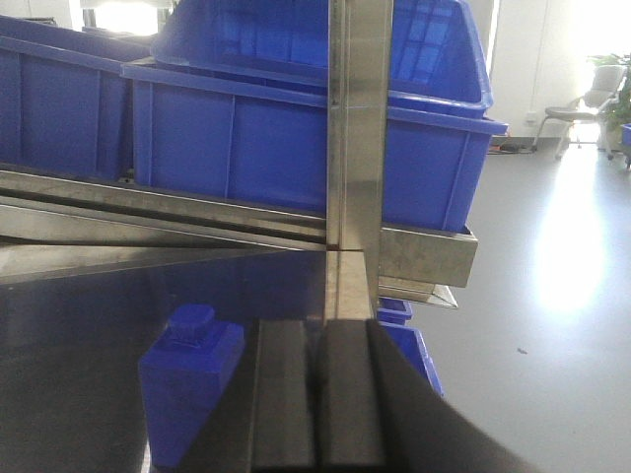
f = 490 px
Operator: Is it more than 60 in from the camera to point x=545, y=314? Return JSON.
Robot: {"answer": true}
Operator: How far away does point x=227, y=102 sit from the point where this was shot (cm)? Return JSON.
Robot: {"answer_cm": 59.7}
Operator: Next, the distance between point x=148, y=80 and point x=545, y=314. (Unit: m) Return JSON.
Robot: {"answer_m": 1.915}
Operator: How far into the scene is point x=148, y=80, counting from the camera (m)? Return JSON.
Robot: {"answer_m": 0.585}
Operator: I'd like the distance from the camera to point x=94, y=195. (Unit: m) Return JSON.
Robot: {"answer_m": 0.614}
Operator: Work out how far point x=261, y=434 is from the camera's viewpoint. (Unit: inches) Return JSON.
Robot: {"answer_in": 3.1}
